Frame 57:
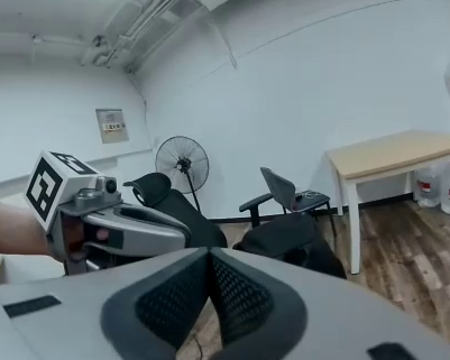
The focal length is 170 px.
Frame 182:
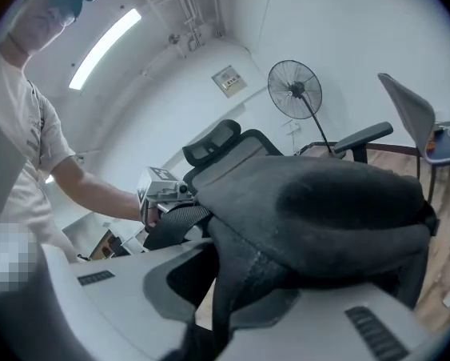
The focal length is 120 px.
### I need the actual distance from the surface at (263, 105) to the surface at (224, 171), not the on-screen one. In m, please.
Approximately 2.12 meters.

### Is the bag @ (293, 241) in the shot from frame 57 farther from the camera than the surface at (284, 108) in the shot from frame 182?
Nope.

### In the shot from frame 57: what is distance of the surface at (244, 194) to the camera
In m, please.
Approximately 2.33 meters.

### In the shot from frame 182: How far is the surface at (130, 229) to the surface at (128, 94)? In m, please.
Approximately 3.43 meters.

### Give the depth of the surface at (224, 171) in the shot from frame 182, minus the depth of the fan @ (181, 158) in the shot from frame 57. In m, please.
-1.62 meters.

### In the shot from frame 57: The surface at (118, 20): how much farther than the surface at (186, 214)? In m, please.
Approximately 0.52 meters.

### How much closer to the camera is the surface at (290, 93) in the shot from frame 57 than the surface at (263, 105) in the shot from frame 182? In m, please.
0.30 meters.

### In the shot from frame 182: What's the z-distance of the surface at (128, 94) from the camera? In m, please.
Approximately 1.80 meters.

